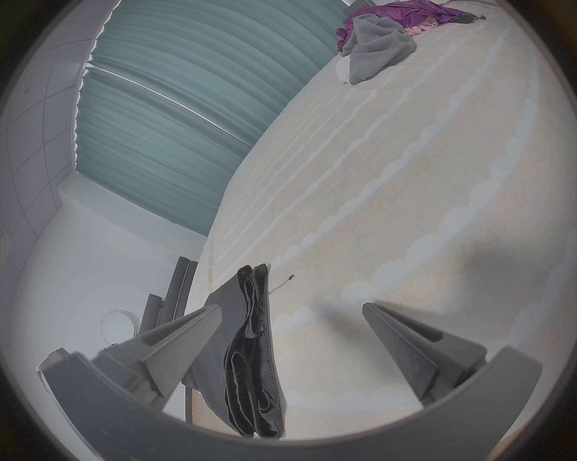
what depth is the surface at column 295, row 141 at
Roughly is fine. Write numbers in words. thirty-six centimetres
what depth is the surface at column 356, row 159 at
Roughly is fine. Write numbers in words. sixteen centimetres
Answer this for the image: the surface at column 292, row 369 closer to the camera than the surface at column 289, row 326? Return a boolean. true
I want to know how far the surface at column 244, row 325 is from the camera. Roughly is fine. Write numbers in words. seventeen centimetres
